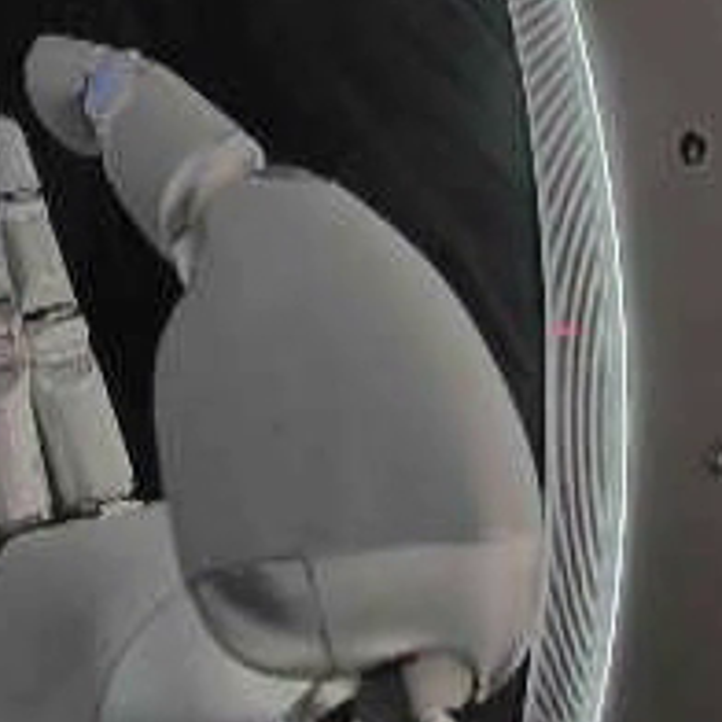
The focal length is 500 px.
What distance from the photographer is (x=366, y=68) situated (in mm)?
846

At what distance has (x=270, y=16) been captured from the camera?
0.692m

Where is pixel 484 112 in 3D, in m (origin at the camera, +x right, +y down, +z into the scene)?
(0.312, -0.437, 1.137)

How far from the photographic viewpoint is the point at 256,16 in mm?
670

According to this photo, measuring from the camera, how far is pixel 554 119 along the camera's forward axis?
1.292 metres

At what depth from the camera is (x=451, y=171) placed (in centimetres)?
101.6

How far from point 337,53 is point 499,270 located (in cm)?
54.4

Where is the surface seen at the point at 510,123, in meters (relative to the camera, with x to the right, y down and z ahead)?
(0.401, -0.446, 1.230)

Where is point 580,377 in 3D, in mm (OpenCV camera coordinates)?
(549, 49, 1264)

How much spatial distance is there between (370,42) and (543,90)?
65.9 cm

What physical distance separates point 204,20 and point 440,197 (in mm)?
540

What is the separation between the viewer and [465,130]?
1.069 meters

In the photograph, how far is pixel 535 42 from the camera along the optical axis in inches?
51.04

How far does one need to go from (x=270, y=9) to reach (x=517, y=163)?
758 mm

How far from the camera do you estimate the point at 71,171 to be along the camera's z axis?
44.8 centimetres

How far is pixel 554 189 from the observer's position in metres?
1.286
